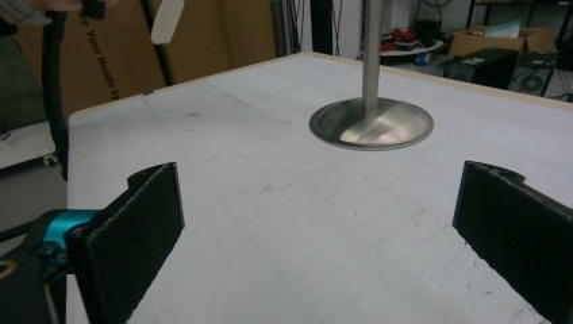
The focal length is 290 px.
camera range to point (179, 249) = 0.216 m
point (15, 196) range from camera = 1.693 m
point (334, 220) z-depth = 0.224 m
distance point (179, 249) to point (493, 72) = 1.790 m
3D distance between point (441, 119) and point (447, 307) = 0.251 m
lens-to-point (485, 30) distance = 2.292 m
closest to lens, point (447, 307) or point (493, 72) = Point (447, 307)
